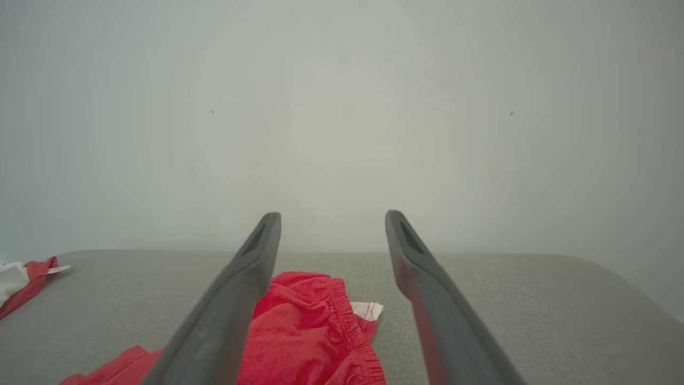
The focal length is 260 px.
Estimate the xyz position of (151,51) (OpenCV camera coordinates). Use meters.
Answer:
(-0.399, -0.297, 0.562)

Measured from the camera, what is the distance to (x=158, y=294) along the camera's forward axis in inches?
14.12

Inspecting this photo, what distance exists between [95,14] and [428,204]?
821 mm

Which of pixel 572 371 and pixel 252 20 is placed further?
pixel 252 20

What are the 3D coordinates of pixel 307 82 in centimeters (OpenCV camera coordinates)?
(-6.6, -21.1, 52.2)

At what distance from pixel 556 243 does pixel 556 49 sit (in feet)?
1.179

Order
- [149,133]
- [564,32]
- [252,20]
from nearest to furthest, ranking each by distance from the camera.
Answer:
[564,32] → [252,20] → [149,133]

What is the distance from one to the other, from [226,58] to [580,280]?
0.708 metres

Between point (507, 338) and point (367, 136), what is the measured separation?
0.398 metres

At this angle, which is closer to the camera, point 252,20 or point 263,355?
point 263,355

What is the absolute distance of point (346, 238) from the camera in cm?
59.6

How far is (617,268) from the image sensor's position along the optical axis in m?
0.503

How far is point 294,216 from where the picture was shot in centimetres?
60.4

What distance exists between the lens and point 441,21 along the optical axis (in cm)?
45.9

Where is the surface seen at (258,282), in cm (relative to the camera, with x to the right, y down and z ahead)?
(-2.8, 3.0, 8.5)

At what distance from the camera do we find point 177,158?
61.5 cm

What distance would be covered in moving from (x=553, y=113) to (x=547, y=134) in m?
0.037

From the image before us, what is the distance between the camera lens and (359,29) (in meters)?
0.485

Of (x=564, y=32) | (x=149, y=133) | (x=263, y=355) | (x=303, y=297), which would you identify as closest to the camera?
(x=263, y=355)

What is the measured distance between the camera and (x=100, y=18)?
56.4cm

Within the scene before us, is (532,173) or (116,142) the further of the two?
(116,142)

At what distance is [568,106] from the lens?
1.487 ft

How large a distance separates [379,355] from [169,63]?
66.6 centimetres
